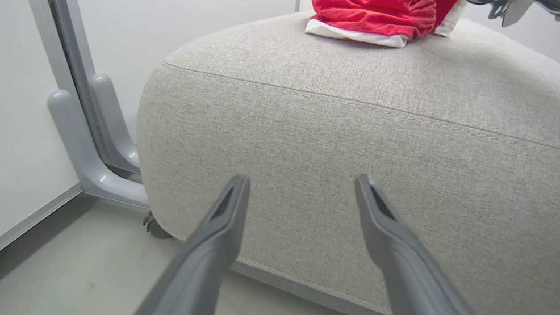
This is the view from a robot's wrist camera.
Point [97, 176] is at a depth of 52.7 cm.
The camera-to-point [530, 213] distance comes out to 18.0 cm.
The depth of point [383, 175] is 21.5 cm.
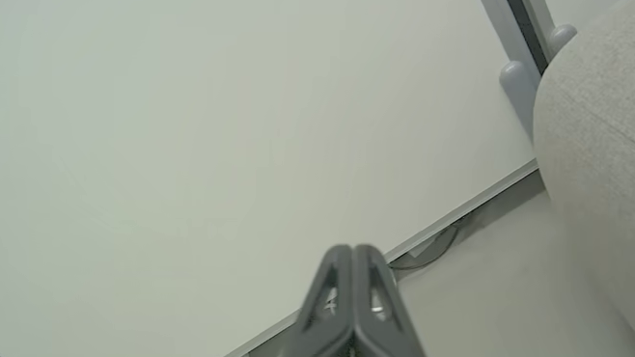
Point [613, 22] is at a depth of 36.3 cm.
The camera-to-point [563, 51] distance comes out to 40.9 cm.
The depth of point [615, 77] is 31.8 cm.
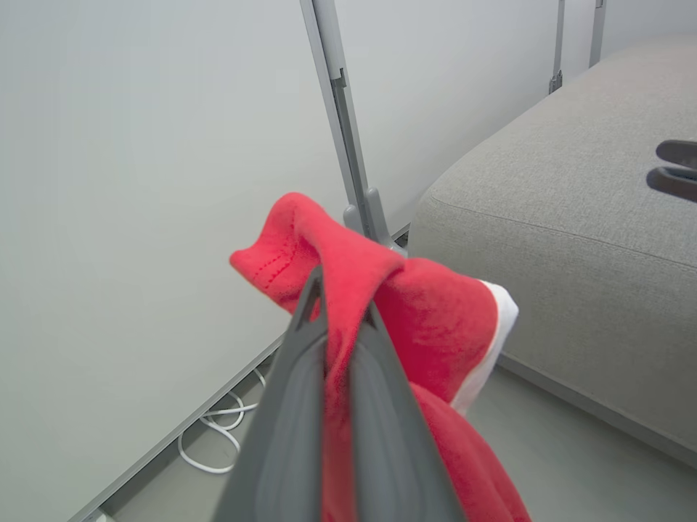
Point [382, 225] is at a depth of 86.0 cm.
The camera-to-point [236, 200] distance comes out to 57.1 cm.
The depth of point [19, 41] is 34.0 cm.
